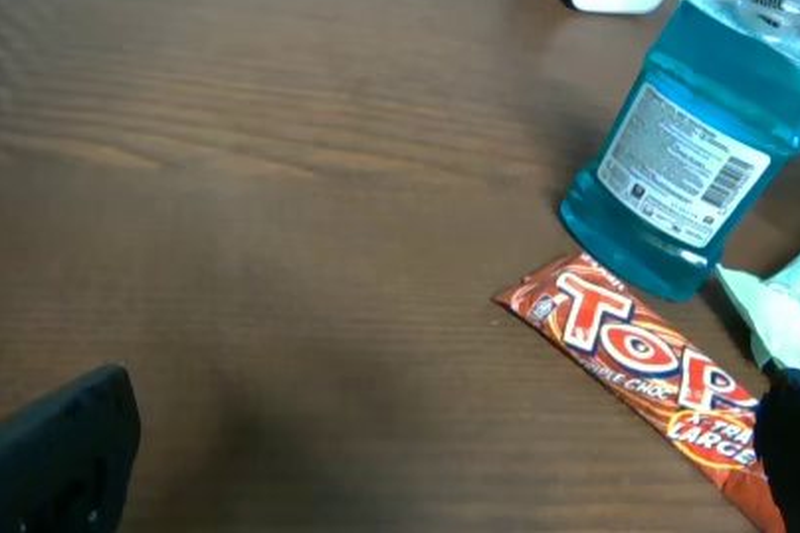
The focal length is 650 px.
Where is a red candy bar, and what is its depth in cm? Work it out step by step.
Position in the image: (569, 302)
Opposite edges: (640, 412), (695, 349)
Size in pixels = √((695 - 640)² + (412 - 349)²) = 84 px
Real size ≈ 3.4 cm
Depth = focal length · real size / size in pixels = 650 · 3.4 / 84 = 26.3 cm
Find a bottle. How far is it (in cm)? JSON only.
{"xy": [731, 98], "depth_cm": 24.2}
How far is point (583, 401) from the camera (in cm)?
25.9
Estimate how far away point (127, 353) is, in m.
0.231
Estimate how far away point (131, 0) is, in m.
0.383
